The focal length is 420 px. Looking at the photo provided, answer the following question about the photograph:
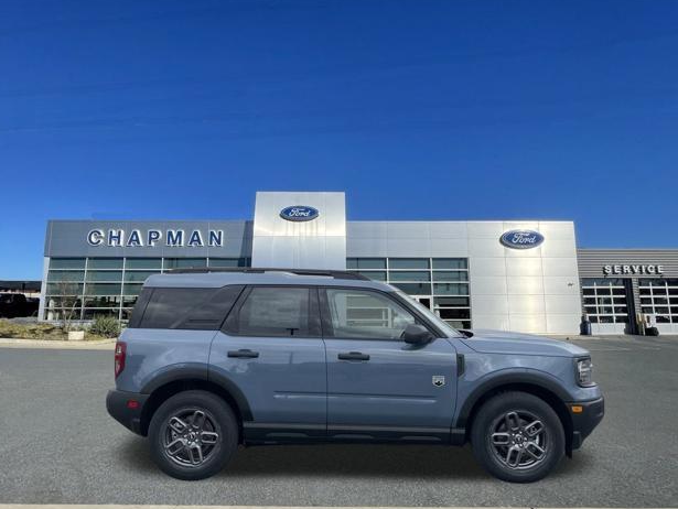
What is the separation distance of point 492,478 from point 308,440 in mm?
1733

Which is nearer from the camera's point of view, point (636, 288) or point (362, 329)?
point (362, 329)

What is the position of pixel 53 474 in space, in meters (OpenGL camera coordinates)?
(-2.67, -2.06, -3.92)

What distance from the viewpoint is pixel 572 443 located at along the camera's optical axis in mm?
3763

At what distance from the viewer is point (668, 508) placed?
3210 millimetres

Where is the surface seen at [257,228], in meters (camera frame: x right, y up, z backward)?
(-4.72, 1.48, -24.26)

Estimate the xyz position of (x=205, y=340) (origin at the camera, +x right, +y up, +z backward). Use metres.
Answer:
(-1.27, -0.82, -3.97)

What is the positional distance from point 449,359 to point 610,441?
285cm

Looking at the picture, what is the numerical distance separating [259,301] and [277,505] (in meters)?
1.77

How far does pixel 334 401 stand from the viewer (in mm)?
3794

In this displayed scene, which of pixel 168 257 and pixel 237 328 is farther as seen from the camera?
pixel 168 257

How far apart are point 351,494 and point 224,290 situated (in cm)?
220

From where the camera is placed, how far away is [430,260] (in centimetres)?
2567

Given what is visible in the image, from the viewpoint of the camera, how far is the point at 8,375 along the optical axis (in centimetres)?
953

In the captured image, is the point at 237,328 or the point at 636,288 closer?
the point at 237,328

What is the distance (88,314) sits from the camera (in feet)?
84.8

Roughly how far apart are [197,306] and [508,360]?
3.02 metres

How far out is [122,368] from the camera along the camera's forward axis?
3971 mm

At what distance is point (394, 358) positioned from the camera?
381cm

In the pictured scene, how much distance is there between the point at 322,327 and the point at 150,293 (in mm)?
1775

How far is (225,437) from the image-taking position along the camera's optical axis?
3.81 metres
